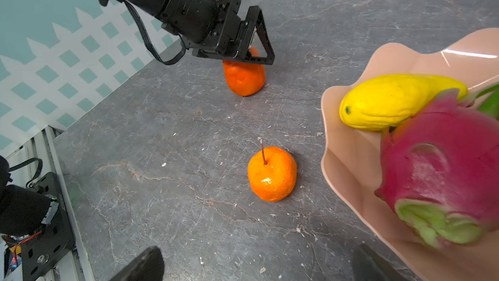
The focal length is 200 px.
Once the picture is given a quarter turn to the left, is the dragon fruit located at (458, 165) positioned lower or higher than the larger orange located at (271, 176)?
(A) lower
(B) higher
(B)
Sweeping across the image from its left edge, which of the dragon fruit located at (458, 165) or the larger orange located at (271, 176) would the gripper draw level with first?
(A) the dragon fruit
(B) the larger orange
(B)
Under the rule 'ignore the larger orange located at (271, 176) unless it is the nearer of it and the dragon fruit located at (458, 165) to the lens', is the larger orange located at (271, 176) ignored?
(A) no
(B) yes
(B)
